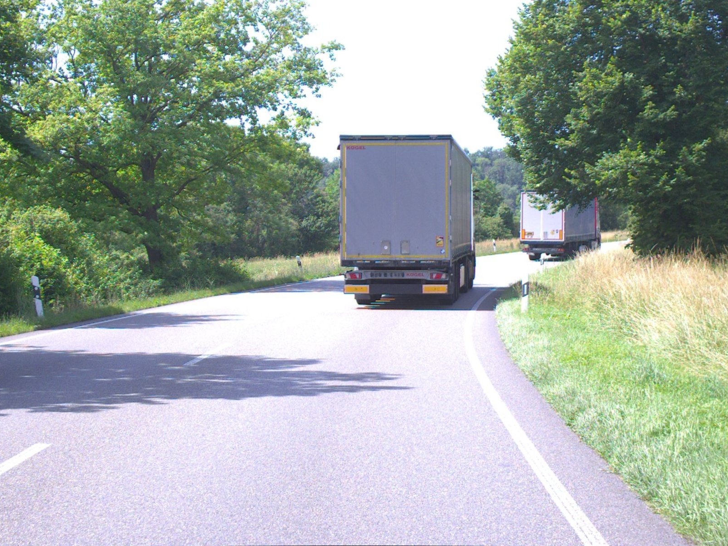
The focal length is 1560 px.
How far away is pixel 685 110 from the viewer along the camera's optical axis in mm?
43008

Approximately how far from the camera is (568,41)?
43931 millimetres

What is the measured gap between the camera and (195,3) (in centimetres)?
5132

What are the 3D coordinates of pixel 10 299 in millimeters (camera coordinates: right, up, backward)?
(-7407, -546, -32630)

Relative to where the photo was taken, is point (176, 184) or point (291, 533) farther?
point (176, 184)

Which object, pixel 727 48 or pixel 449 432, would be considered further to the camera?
pixel 727 48

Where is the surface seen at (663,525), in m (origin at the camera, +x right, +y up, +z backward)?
(1.67, -1.40, -8.70)

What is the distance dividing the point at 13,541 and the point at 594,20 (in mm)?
37317

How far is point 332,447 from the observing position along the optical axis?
11.8 metres

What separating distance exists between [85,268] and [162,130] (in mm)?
8838

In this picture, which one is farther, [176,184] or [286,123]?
[286,123]

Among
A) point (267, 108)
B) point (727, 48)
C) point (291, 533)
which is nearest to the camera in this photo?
point (291, 533)

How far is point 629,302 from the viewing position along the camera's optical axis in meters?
27.7

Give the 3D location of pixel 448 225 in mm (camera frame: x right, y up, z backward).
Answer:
(1877, 1044, -34591)

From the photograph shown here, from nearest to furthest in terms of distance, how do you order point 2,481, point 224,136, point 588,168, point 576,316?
point 2,481
point 576,316
point 588,168
point 224,136

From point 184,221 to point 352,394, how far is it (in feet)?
118

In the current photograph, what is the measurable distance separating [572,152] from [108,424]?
33.9 m

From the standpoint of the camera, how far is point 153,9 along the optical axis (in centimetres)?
4803

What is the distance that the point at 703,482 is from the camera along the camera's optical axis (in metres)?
9.25

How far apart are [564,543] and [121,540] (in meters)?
2.28

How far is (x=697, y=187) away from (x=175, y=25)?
1686 centimetres

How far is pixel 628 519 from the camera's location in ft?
28.9

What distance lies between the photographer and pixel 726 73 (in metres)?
42.1
